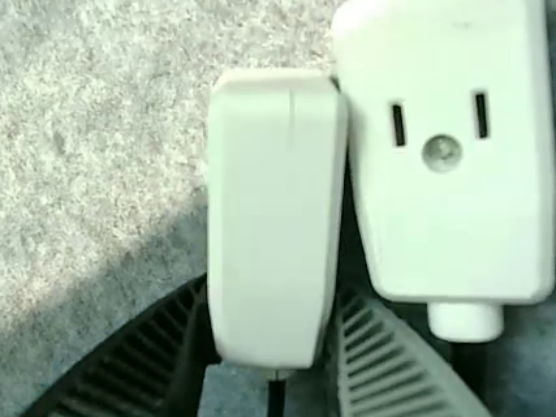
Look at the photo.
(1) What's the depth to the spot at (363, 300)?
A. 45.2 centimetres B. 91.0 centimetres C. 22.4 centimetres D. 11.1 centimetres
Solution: D
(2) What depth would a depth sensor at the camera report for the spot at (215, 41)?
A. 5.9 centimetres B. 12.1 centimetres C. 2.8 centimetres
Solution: B
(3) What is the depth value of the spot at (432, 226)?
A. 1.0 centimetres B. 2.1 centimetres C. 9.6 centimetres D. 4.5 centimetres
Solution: C
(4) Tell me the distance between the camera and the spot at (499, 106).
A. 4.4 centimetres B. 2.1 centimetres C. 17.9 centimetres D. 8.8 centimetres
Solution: D
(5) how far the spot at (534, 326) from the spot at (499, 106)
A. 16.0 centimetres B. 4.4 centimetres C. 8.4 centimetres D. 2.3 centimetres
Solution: B
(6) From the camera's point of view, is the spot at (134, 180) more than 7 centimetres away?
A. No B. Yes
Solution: B
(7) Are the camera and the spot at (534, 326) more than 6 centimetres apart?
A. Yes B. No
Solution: A
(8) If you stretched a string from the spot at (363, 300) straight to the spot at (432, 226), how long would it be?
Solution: 2.3 centimetres.
